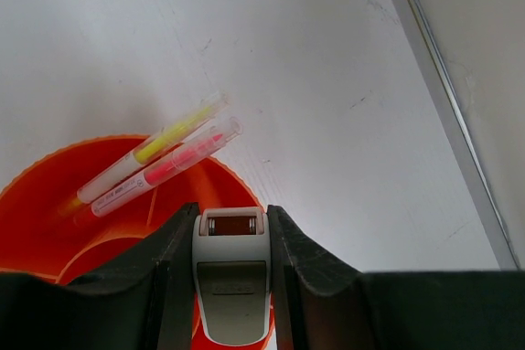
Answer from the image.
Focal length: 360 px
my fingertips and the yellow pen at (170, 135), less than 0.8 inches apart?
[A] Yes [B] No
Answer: B
